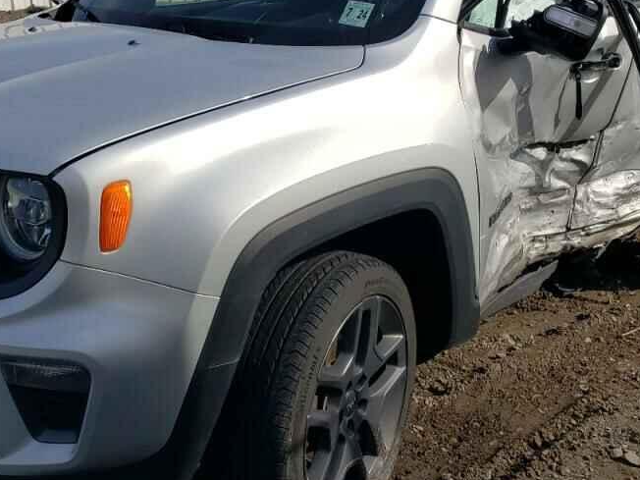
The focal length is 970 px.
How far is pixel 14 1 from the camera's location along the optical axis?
40.3 ft

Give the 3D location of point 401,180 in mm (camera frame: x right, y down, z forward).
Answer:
(227, -168, 2720)

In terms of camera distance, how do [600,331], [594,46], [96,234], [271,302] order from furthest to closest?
[600,331] > [594,46] > [271,302] > [96,234]

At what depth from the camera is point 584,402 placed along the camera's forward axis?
3.72 m

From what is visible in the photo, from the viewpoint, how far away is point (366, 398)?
288 centimetres

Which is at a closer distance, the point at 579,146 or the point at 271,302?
the point at 271,302

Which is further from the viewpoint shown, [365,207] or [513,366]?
[513,366]

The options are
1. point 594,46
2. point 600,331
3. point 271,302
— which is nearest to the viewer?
point 271,302

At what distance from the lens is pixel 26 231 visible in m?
2.25

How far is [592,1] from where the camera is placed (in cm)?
336

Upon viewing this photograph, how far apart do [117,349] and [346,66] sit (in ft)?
3.51

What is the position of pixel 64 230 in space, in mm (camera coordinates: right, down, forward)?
(-567, -21, 2131)

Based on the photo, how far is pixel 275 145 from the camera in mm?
2397

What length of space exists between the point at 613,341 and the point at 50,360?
2.77 m

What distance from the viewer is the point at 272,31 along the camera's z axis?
3.04 meters

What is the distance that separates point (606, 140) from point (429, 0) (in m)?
1.11

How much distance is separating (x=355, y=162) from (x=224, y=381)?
68 centimetres

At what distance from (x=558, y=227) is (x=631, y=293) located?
1267mm

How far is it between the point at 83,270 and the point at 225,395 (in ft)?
1.60

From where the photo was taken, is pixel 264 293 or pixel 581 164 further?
pixel 581 164

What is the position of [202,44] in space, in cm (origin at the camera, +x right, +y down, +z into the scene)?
(-36, -60, 296)

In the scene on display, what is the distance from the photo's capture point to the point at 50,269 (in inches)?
84.8

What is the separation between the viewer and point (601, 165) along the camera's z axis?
3.74 meters
